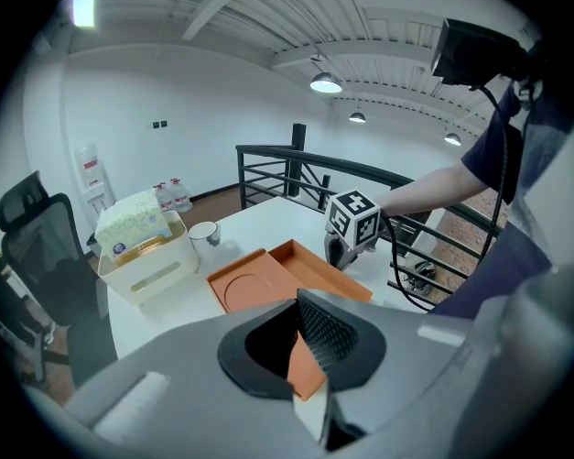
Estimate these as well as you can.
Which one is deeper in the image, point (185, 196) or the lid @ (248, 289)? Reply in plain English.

Between the lid @ (248, 289) and point (185, 196), the greater distance from the camera belongs to point (185, 196).

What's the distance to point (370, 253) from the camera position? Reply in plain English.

The distance from the camera to point (370, 253) is 0.44 m.

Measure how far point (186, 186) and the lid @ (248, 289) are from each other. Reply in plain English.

A straight line from point (186, 186) to the lid @ (248, 289) would be 2.60 m long.

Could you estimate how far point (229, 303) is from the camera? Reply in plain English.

Seen from the camera, point (229, 303) lies at a depth of 0.21 m.

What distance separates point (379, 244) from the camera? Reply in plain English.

The estimated depth of point (379, 244) from the camera is 0.48 m.

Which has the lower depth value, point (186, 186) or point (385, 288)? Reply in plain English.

Between point (186, 186) and point (385, 288), the one more in the foreground is point (385, 288).

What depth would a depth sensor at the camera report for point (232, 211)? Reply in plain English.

Along the camera's viewing axis, point (232, 211) is 2.11 m out.

